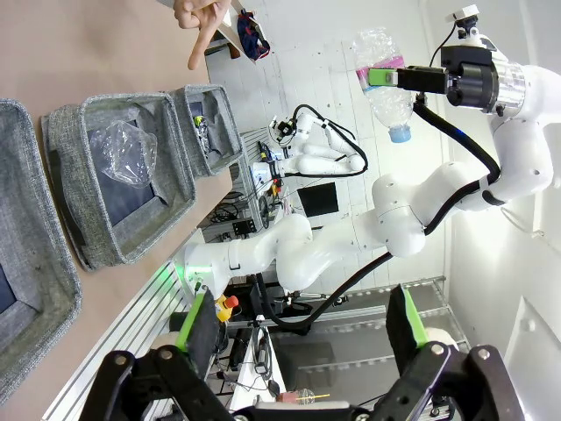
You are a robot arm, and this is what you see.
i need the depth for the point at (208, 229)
2163 millimetres
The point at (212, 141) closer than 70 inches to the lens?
yes
